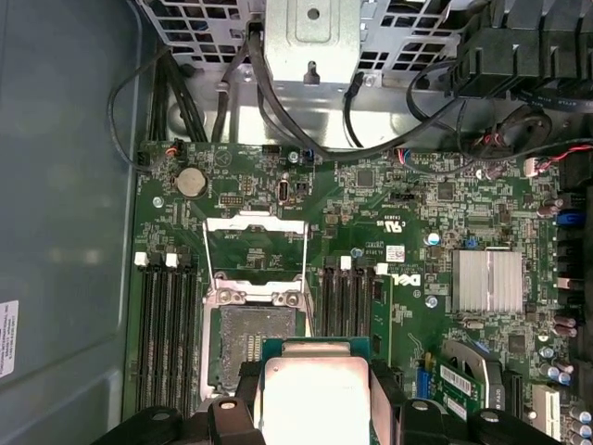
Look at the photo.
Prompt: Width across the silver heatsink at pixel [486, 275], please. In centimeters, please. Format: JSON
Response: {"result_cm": 4.6}

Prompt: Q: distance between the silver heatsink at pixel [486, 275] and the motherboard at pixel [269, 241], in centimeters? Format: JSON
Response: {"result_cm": 15.0}

